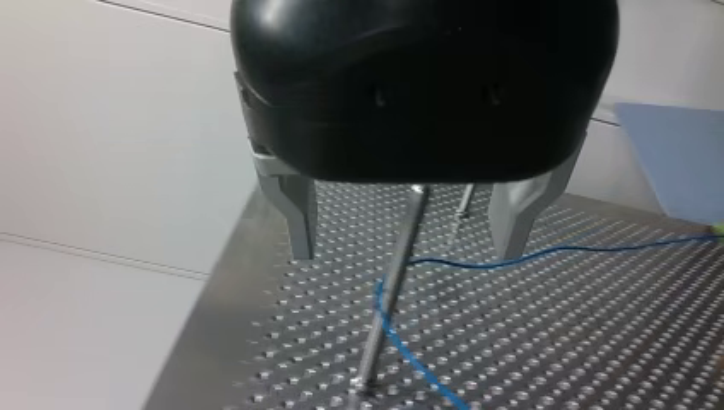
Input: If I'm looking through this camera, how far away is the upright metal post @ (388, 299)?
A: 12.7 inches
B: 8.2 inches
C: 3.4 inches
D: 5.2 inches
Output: A: 12.7 inches
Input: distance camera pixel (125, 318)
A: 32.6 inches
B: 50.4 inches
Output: B: 50.4 inches
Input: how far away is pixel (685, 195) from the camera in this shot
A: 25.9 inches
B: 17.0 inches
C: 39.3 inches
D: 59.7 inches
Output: C: 39.3 inches
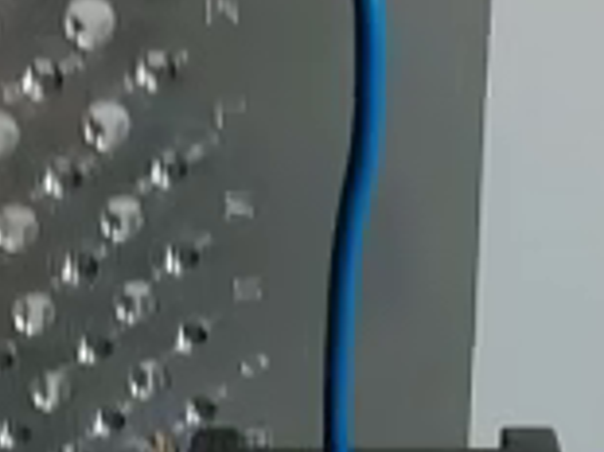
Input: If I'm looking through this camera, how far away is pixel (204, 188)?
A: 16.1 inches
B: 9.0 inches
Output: B: 9.0 inches
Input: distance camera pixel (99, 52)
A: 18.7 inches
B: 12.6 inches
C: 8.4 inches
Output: C: 8.4 inches
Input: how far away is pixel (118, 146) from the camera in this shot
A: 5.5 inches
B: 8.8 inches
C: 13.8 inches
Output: B: 8.8 inches
